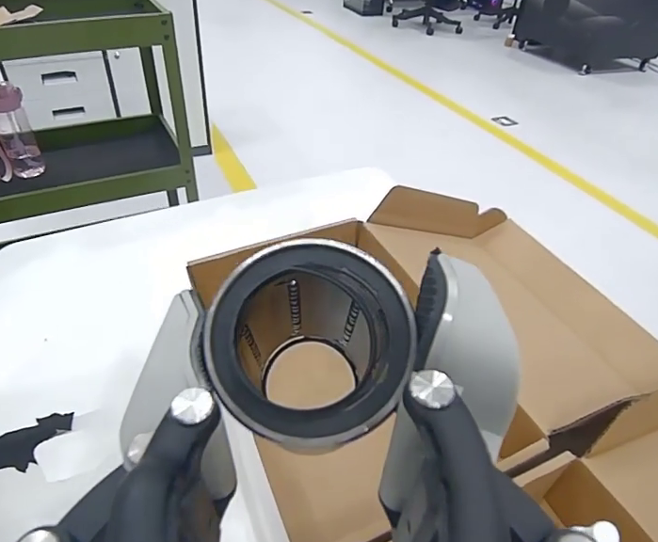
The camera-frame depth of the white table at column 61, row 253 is 0.6 meters.
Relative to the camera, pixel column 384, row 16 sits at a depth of 4.2 meters.
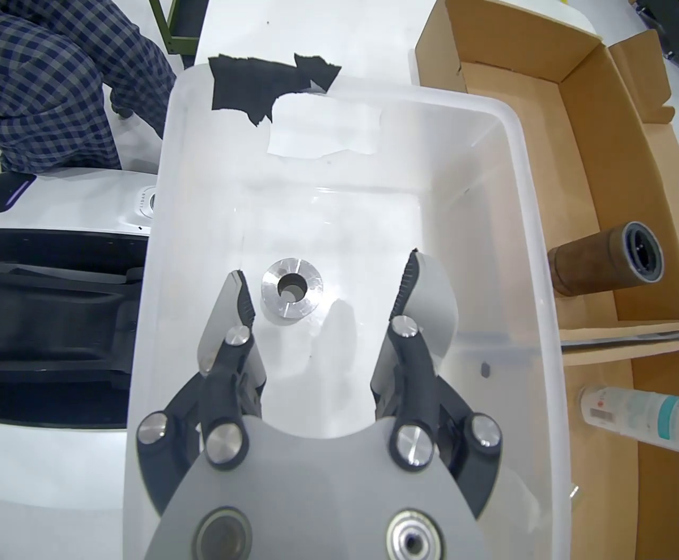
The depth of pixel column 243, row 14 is 0.3 meters.
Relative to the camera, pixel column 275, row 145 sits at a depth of 0.2 meters.
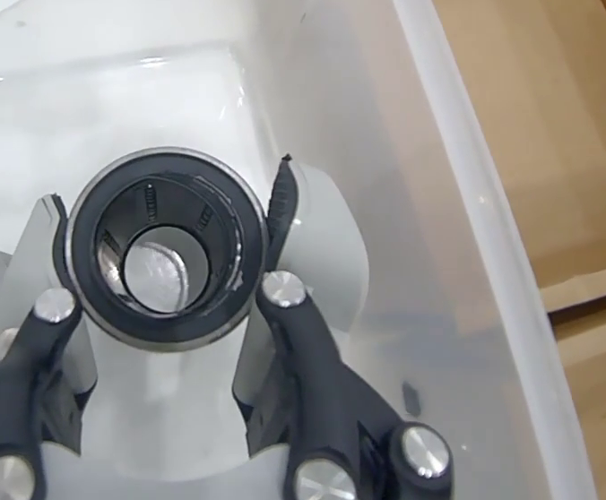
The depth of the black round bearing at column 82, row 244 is 0.1 meters.
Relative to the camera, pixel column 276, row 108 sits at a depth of 0.2 meters.
